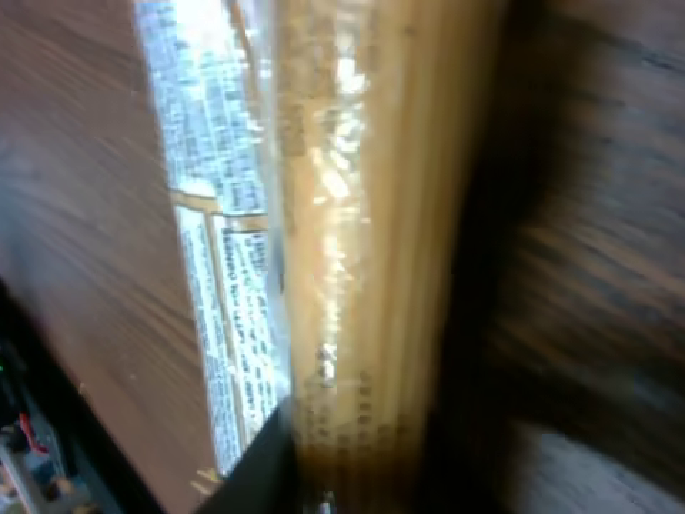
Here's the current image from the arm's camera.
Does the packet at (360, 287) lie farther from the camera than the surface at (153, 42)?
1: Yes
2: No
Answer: 2
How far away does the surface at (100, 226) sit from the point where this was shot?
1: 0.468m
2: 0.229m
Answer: 2
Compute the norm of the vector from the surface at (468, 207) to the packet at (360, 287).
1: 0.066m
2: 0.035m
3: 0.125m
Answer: 2
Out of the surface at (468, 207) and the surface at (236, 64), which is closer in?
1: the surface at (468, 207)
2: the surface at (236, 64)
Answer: 1
